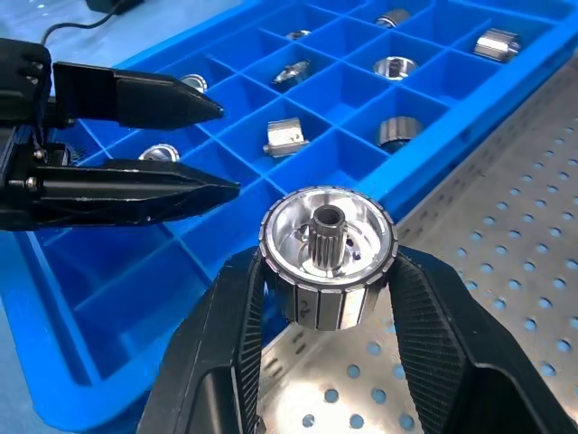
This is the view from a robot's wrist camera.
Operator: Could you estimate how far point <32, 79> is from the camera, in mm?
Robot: 128 mm
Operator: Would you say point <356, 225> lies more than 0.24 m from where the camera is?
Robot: no
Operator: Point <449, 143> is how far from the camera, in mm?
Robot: 180 mm
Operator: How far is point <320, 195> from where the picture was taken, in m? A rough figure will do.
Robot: 0.11 m
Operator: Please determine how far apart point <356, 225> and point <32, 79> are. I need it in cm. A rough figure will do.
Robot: 13 cm
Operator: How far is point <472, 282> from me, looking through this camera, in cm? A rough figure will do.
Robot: 19 cm
